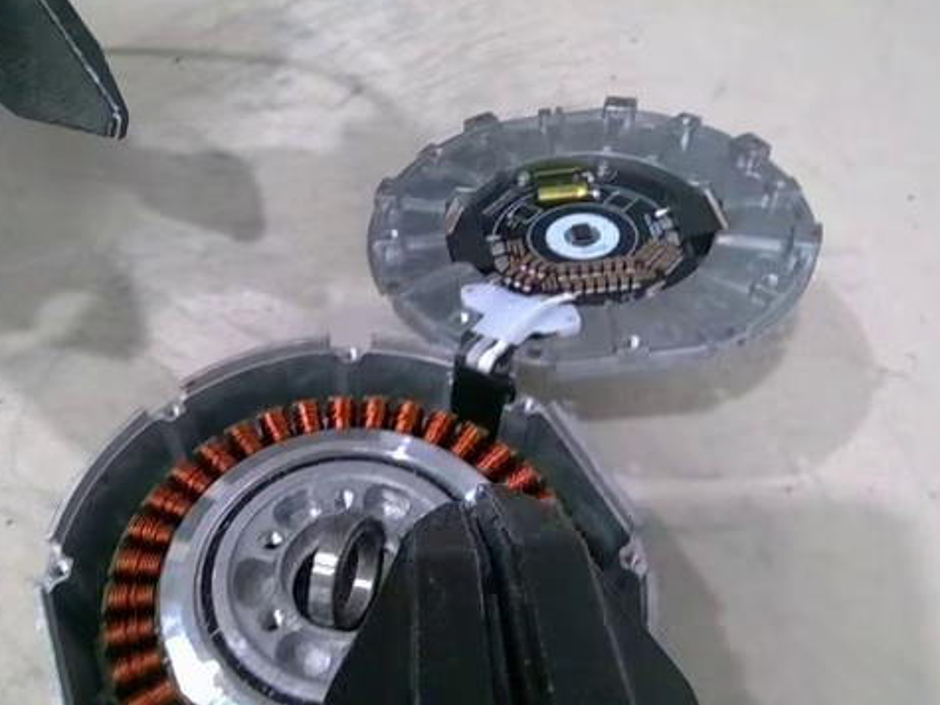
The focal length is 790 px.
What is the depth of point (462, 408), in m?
0.150
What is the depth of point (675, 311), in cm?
14.9
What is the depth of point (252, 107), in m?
0.249
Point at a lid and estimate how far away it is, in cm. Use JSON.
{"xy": [661, 224], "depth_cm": 17.1}
